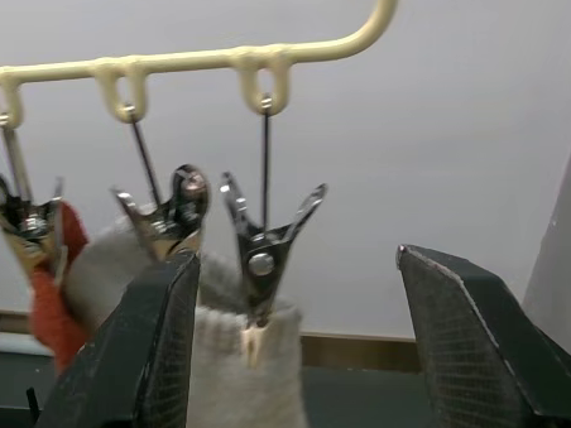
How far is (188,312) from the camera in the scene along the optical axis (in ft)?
0.296

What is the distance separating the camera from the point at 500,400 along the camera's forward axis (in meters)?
0.067

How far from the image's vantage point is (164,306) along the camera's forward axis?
75 millimetres

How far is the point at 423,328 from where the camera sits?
98mm

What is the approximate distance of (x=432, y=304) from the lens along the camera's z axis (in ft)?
0.305

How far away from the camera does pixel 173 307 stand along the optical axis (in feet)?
0.257

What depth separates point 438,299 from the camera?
0.089 m

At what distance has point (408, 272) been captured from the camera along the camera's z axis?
4.19 inches
